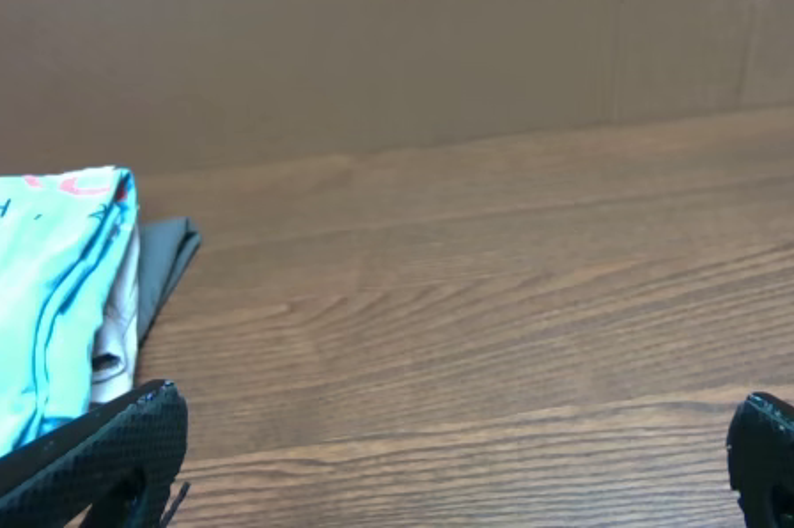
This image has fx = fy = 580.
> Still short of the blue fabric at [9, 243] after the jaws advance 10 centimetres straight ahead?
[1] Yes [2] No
[1] Yes
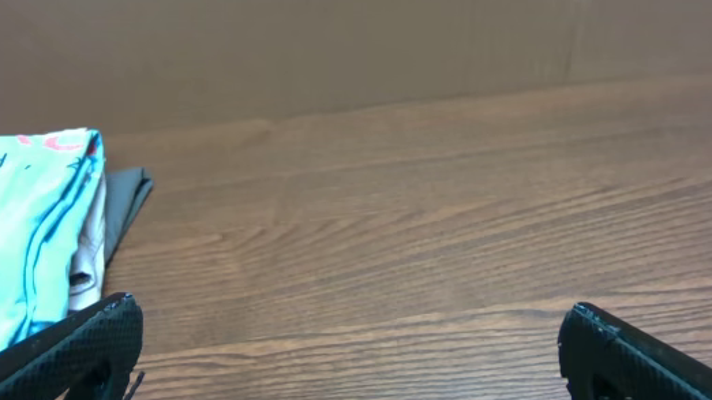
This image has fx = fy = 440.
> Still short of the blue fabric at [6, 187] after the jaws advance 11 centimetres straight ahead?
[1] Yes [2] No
[1] Yes
